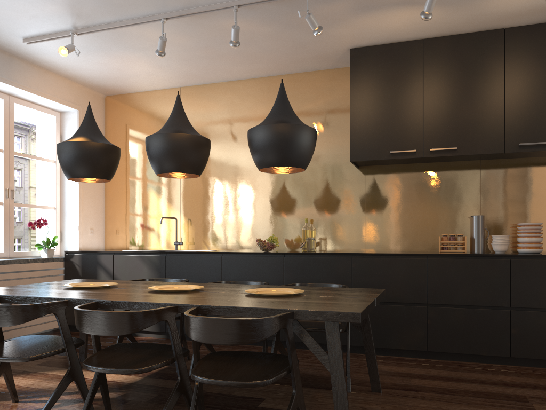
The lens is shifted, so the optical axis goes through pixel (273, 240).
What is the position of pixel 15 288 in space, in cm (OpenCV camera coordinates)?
(-171, 32, 313)

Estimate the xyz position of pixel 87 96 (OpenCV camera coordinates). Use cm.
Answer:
(-219, -169, 555)

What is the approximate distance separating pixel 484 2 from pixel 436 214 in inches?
72.7

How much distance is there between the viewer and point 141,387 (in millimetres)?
3206

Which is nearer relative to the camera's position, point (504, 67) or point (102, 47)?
point (504, 67)

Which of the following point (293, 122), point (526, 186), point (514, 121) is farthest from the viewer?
point (526, 186)

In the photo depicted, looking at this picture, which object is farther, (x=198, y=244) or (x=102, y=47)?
(x=198, y=244)

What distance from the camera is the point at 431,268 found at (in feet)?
12.9

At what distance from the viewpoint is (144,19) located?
378cm

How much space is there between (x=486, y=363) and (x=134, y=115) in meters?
4.64

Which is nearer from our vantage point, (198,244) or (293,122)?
(293,122)

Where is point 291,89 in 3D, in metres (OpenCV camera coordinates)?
(0.20, -1.62, 5.06)

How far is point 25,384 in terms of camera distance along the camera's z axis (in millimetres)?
3265

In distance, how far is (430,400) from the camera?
2.95 m

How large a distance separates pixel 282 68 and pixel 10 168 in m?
2.97

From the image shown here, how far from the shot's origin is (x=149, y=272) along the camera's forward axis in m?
4.82

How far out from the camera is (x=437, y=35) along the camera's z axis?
412cm

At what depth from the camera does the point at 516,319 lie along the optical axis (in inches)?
147

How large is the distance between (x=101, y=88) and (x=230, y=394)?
4123 mm

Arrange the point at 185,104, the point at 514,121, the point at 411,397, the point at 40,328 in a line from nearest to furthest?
the point at 411,397 < the point at 514,121 < the point at 40,328 < the point at 185,104

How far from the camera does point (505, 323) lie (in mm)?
3750

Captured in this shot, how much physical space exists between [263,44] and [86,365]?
323 centimetres

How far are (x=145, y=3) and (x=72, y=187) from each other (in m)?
2.58
